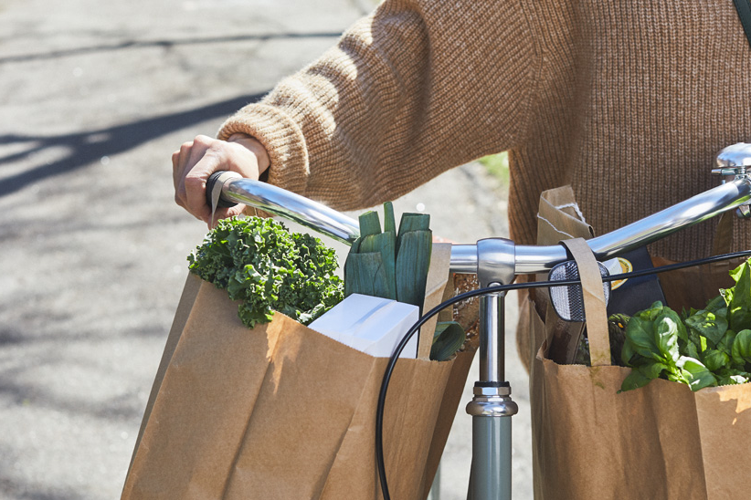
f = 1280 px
- Find the distance between the leafy green vegetable @ [743, 313] and the camera.
- 120 cm.
- i need the depth for the white carton in bag @ [370, 325]
- 115 cm.
- Between the leafy green vegetable @ [743, 313] and the white carton in bag @ [370, 325], how far is it?
- 35 cm.
